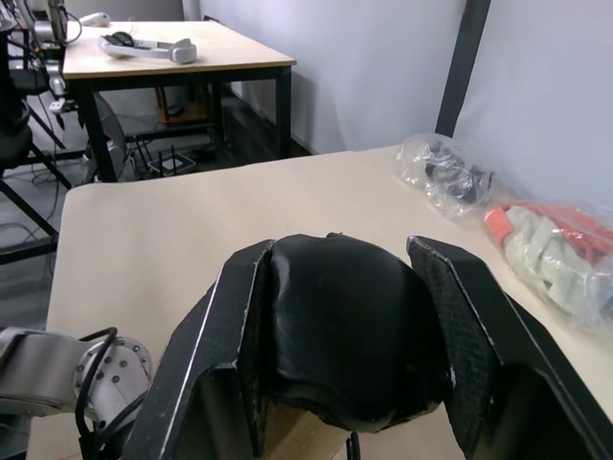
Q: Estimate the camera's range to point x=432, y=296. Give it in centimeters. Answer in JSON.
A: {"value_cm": 8.1}
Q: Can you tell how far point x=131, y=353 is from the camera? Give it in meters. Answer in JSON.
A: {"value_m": 0.309}
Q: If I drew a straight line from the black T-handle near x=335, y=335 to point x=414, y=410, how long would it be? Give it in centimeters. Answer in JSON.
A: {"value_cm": 2.0}
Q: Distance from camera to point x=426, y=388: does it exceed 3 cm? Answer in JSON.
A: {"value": true}
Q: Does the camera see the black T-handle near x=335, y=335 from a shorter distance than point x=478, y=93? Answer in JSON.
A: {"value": true}
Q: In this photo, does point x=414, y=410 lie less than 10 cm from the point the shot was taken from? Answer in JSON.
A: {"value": true}
